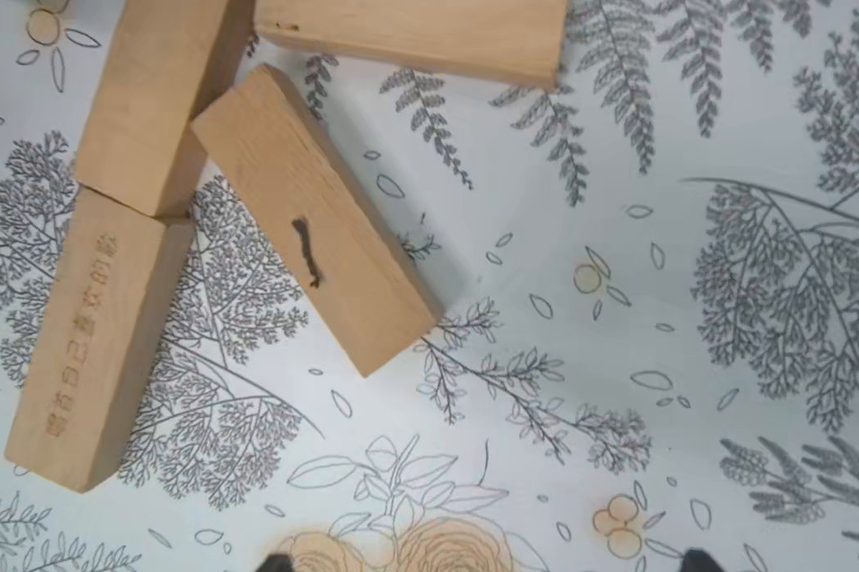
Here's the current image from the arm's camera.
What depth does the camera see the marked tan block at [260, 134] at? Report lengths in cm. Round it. Looks like 14 centimetres.
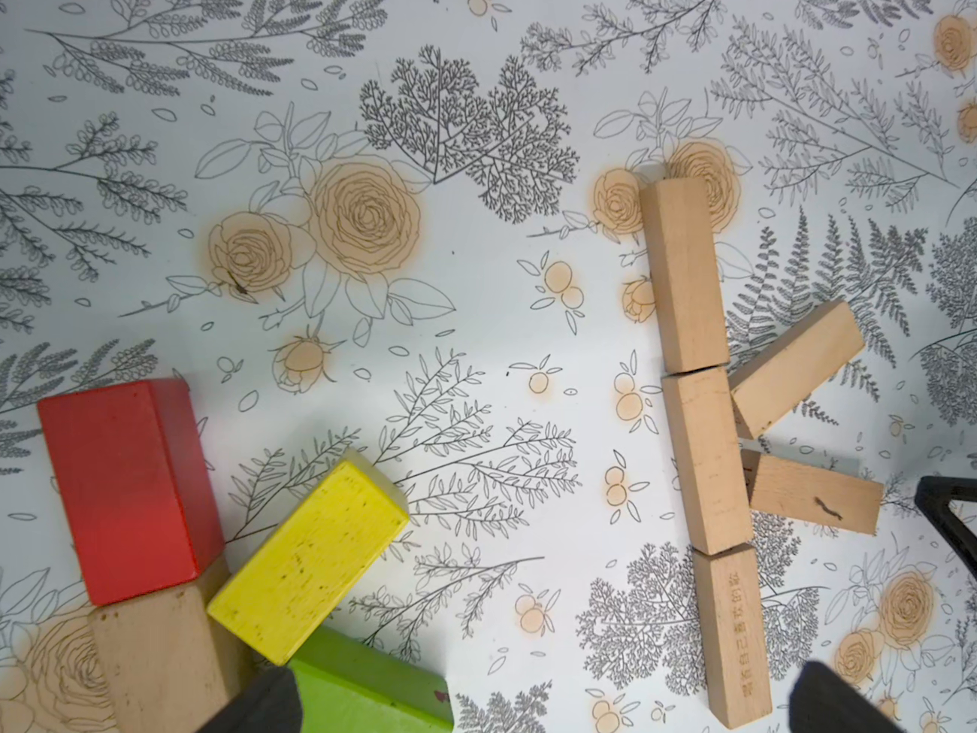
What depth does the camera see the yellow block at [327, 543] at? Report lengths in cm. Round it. Looks like 16 centimetres.
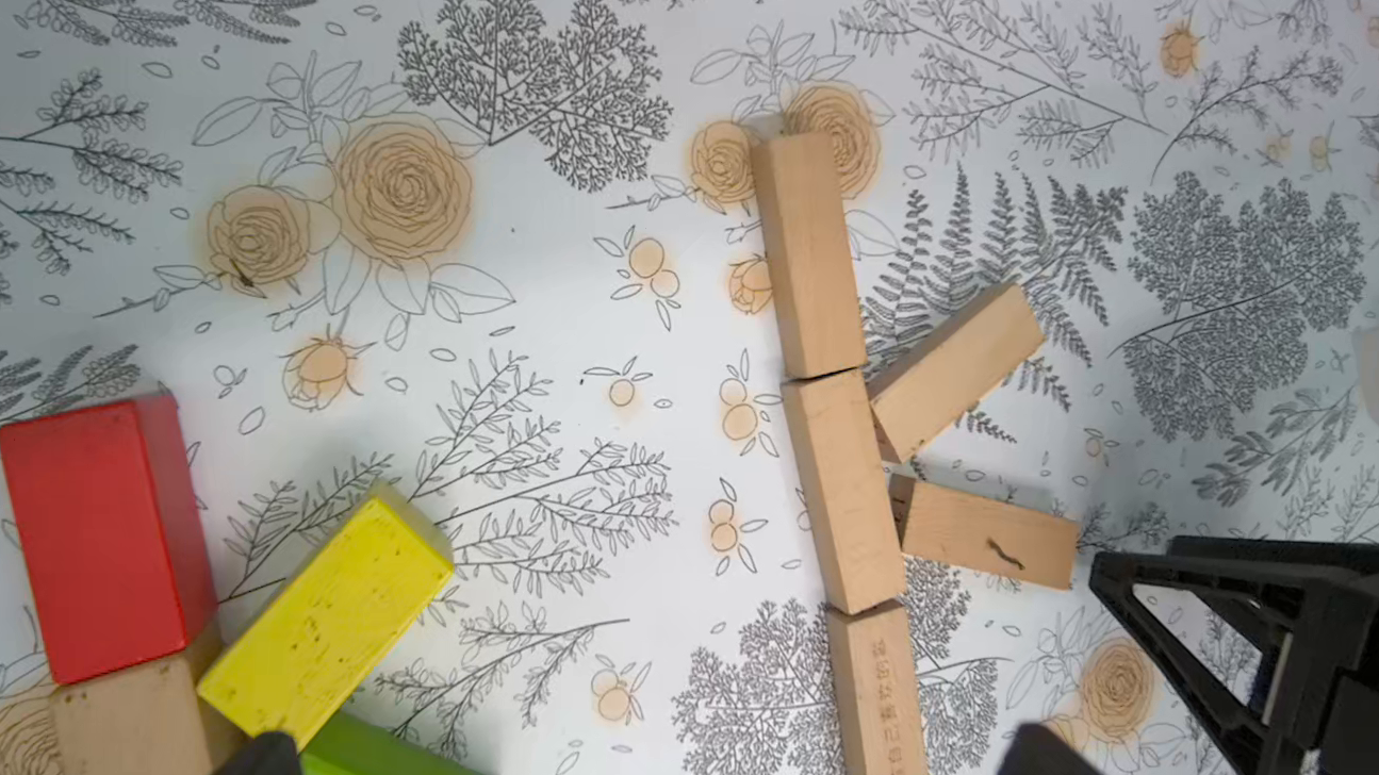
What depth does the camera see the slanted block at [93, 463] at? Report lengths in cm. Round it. Looks like 17 centimetres.
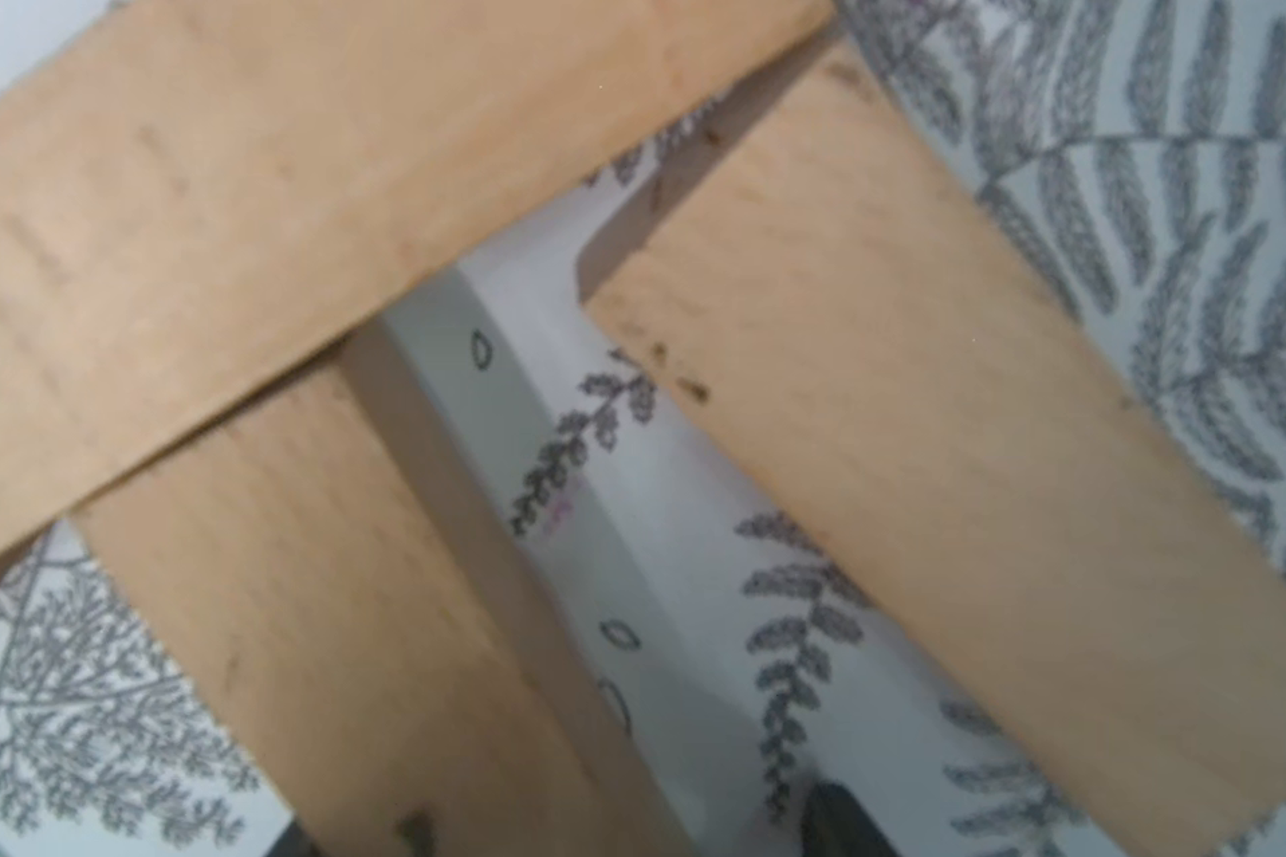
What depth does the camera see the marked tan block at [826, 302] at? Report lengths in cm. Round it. Looks like 7 centimetres.
